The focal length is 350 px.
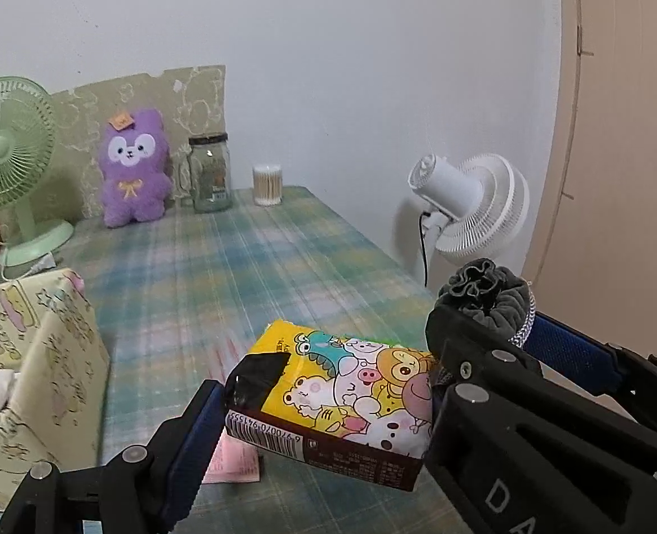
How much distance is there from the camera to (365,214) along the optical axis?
87.9cm

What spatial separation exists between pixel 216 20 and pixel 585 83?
106.6cm

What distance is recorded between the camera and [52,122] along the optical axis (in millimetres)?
385

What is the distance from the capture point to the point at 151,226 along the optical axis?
21.65 inches

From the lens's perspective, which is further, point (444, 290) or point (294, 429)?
point (444, 290)

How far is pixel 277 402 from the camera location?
0.107 m

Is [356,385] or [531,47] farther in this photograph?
[531,47]

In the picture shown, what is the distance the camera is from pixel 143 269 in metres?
0.413

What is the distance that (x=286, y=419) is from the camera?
0.102 m

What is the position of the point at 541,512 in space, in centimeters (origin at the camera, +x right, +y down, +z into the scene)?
(3.1, 3.4, 3.3)

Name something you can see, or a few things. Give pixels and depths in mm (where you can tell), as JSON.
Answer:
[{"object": "green desk fan", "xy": [4, 160]}, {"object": "purple plush", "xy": [133, 172], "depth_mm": 529}, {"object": "pink packet", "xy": [235, 459], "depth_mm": 186}, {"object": "plaid tablecloth", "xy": [218, 262], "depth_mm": 434}, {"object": "white floor fan", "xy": [477, 206], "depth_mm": 722}, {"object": "pouch", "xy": [489, 296], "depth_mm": 119}]

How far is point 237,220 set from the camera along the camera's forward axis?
22.50 inches

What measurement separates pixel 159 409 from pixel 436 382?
0.213 metres

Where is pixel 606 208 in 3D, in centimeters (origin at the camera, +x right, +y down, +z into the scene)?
(85.9, -20.2, 81.2)

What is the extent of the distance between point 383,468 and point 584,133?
120.2 cm

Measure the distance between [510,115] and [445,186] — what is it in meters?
0.486

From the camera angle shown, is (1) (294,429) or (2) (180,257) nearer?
(1) (294,429)

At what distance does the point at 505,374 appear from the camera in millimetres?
70
